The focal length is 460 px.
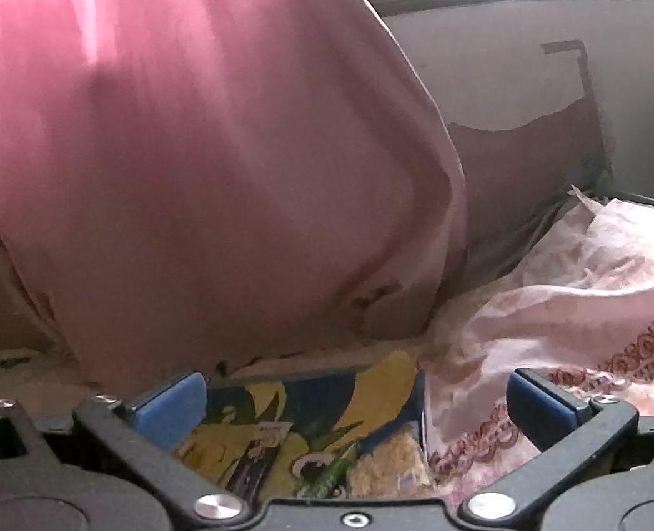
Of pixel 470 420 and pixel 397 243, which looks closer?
pixel 470 420

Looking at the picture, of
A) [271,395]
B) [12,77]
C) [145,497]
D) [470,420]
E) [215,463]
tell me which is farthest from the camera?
[12,77]

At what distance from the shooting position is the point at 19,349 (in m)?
0.926

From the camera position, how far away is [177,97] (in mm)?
677

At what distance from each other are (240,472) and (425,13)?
795 millimetres

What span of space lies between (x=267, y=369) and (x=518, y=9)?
2.652ft

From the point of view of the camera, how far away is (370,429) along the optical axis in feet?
1.626

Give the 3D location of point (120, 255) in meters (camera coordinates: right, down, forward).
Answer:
(-0.365, -0.017, 0.771)

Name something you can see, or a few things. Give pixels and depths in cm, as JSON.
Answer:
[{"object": "pink curtain", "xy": [177, 92], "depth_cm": 67.2}]

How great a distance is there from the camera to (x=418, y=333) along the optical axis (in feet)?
2.497

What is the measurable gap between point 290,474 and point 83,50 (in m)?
0.821

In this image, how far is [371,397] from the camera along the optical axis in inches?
21.21

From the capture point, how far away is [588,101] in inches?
30.45

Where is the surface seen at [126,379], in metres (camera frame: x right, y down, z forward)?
(-0.335, 0.189, 0.712)

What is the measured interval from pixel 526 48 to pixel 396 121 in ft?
1.300

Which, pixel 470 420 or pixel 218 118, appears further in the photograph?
pixel 218 118

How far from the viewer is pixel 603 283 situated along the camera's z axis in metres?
0.467

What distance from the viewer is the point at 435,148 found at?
1.851 ft
